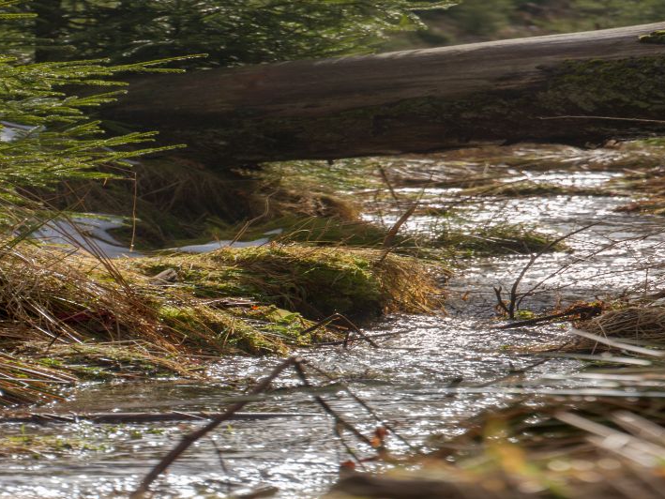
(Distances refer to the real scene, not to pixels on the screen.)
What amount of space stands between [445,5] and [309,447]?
31.4 feet

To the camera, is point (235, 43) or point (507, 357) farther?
point (235, 43)

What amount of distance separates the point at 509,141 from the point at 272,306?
14.5ft

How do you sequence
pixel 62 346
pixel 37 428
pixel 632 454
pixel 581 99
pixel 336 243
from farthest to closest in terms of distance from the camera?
pixel 581 99 > pixel 336 243 > pixel 62 346 > pixel 37 428 > pixel 632 454

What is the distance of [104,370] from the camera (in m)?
6.15

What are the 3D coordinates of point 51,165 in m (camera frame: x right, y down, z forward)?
(-1.07, -0.32, 7.42)

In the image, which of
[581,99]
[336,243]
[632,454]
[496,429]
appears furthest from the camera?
[581,99]

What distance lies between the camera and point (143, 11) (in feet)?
45.5

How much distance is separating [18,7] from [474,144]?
11.9 ft

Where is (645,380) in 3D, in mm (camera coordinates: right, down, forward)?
(504, 211, 3143)

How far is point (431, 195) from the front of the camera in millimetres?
15785

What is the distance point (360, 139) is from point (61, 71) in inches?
189

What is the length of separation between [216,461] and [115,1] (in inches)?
404

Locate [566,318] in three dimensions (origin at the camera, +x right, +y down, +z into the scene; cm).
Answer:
(97, 29, 807)

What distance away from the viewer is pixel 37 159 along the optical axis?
24.4 ft

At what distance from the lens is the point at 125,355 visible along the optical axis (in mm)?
6337

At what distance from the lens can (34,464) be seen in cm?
420

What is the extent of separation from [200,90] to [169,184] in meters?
0.70

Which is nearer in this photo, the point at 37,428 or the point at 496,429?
the point at 496,429

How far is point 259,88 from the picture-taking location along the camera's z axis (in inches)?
496

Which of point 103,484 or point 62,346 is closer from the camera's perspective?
point 103,484

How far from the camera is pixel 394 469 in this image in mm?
3868

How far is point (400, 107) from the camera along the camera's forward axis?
12.0 metres
